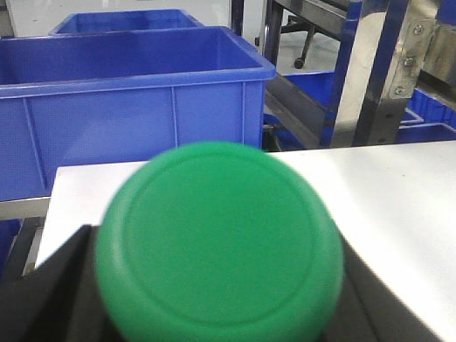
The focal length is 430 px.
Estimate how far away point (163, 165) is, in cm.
8.9
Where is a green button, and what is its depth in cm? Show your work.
Location: (218, 254)
Edge pixels: (96, 256), (341, 256)
Apparent size = 341 - 96 = 245 px
Actual size: about 4.5 cm
Depth = focal length * actual size / apparent size = 430 * 4.5 / 245 = 7.9 cm
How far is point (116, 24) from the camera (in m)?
1.250
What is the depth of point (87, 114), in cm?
57.3
